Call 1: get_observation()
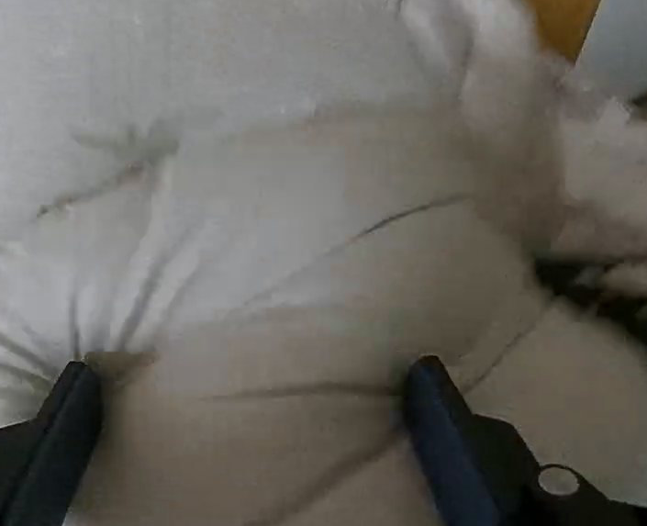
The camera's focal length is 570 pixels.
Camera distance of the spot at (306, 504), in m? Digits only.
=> 0.095
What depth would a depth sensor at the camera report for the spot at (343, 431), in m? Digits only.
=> 0.106
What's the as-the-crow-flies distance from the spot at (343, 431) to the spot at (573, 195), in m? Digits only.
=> 0.330
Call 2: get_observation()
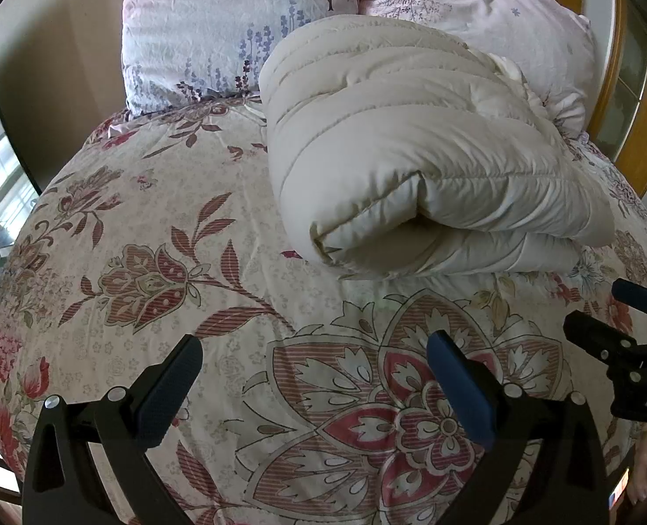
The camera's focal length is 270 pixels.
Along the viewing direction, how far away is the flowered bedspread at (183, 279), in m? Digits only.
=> 0.158
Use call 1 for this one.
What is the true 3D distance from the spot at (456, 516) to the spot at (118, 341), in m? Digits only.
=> 0.075
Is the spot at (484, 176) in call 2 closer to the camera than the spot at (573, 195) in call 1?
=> Yes.
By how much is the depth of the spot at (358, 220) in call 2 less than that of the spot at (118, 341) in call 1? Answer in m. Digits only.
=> 0.023
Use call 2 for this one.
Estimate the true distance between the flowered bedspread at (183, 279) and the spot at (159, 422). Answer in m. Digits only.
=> 0.108
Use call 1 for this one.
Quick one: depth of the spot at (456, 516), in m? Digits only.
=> 0.083
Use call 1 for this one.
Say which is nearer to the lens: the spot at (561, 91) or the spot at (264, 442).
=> spot at (264, 442)
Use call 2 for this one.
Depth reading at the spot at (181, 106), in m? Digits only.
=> 0.324
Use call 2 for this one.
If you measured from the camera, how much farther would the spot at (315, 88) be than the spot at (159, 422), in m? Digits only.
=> 0.064
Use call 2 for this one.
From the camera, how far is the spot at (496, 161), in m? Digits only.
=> 0.085
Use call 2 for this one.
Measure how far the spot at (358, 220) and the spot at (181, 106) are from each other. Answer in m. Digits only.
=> 0.398
